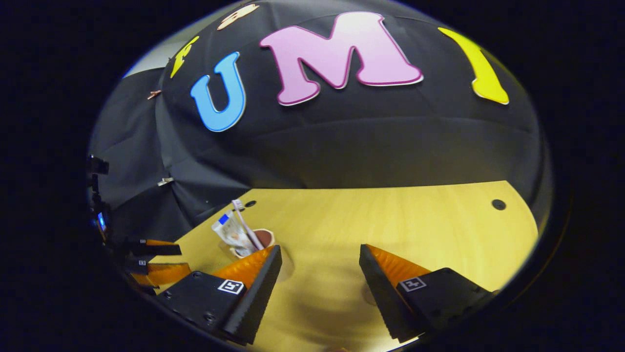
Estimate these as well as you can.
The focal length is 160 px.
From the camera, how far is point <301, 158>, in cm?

I'd estimate 47.2 centimeters.

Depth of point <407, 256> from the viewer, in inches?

I'd say 8.0 inches.

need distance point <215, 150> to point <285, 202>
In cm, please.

It's about 42.9 centimeters.

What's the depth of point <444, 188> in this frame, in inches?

About 12.8 inches from the camera.

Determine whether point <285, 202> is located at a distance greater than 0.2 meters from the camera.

yep

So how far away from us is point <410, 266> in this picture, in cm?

Depth: 8.4 centimeters.

